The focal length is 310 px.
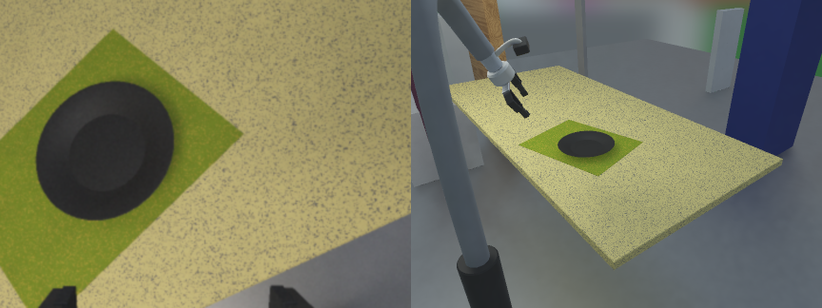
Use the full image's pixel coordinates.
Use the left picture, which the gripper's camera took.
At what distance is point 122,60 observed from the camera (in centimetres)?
51.0

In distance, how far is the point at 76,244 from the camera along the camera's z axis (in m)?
0.404

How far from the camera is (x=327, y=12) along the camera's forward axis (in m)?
0.500

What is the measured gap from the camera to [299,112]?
44.8 cm

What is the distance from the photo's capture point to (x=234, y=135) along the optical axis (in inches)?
17.43

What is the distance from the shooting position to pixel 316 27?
0.493 m

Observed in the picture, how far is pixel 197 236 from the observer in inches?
15.63

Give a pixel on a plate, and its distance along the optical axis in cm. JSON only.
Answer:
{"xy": [104, 150], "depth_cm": 44.9}

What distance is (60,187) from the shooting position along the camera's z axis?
424 mm
